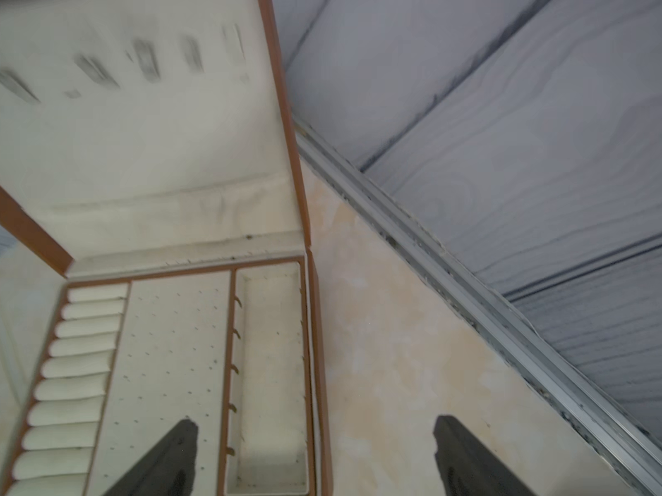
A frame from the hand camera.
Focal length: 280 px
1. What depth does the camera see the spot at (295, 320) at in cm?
22.7 cm
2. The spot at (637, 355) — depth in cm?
23.3 cm
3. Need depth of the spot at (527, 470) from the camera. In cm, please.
21.0 cm
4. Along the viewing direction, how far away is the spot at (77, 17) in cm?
13.1 cm
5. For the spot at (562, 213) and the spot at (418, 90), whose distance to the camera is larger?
The spot at (418, 90)
